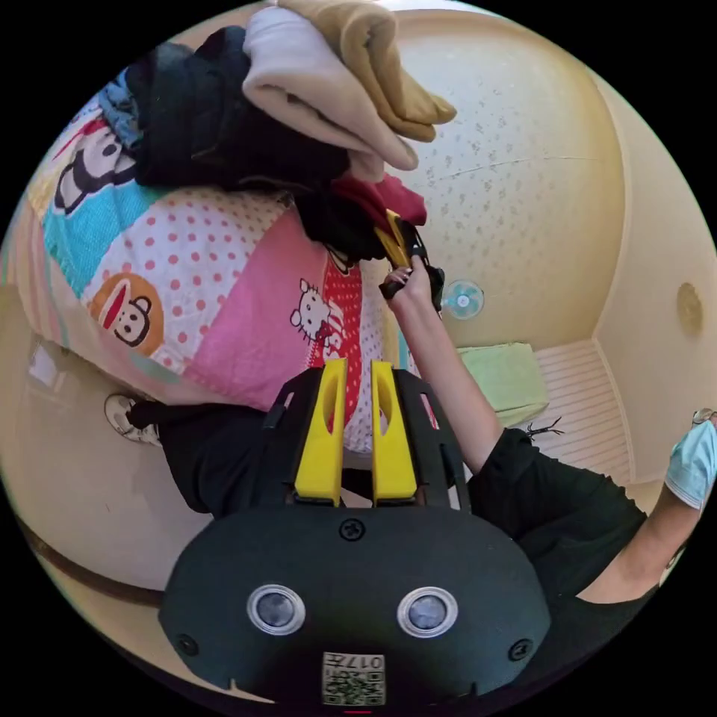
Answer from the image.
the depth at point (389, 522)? 4.7 centimetres.
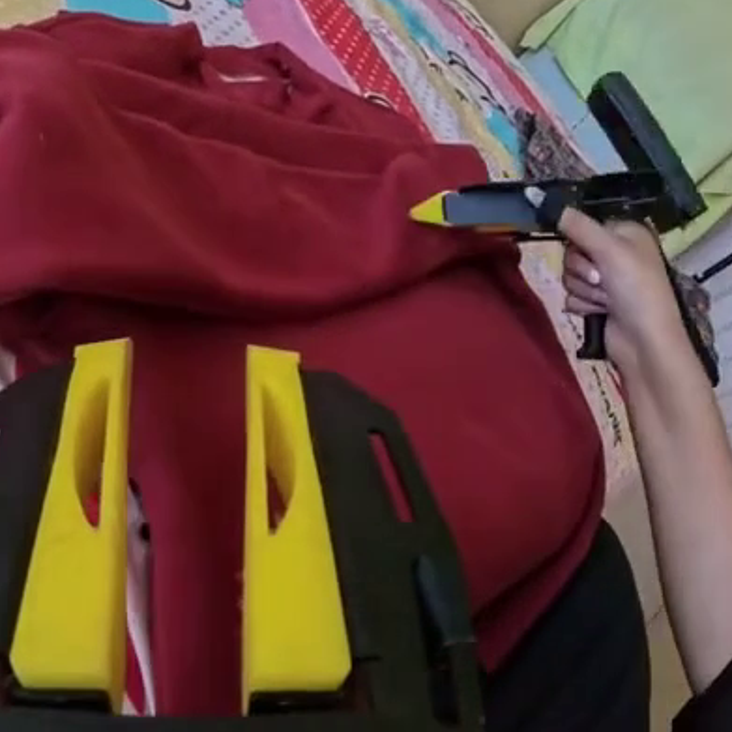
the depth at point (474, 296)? 43.6 centimetres.
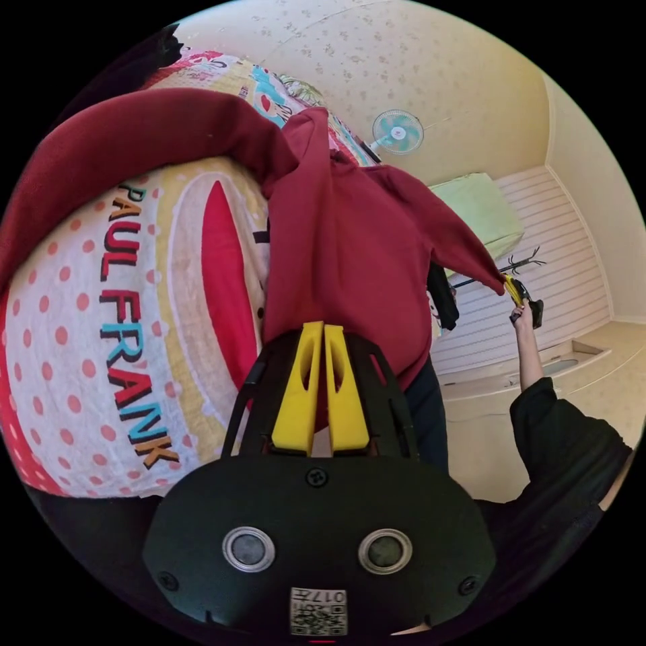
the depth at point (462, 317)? 203.3 centimetres.
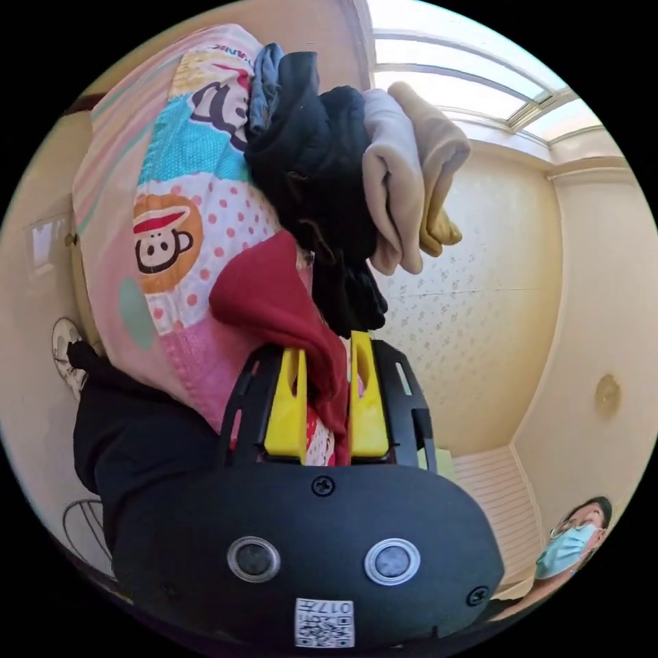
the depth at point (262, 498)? 4.1 centimetres.
